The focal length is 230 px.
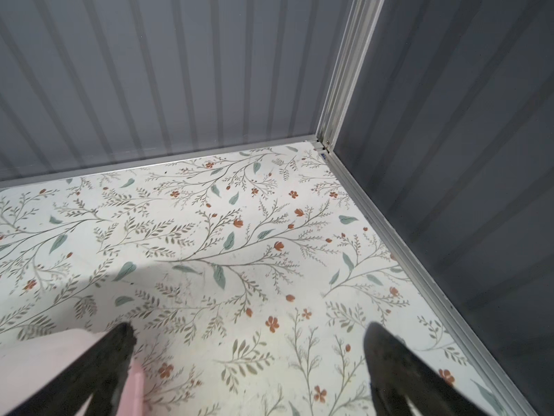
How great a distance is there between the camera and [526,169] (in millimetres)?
282

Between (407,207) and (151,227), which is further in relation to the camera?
(407,207)

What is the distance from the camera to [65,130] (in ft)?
1.220

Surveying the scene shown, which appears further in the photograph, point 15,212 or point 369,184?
point 369,184

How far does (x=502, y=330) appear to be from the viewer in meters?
0.337

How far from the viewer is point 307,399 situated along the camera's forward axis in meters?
0.253

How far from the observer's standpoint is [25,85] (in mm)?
309

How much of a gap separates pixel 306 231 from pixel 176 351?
0.775ft

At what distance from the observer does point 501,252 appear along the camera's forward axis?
1.050ft

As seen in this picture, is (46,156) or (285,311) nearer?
(285,311)

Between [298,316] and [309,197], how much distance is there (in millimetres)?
199

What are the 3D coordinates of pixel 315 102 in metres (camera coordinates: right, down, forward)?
(0.083, -0.221, 0.532)

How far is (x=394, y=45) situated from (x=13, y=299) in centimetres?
64.0

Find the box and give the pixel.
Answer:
(20, 363)

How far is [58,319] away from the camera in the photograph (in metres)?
0.255

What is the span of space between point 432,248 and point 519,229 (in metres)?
0.115

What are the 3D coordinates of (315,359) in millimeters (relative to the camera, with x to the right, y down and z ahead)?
(42, 161, 276)

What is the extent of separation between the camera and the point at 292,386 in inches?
10.13
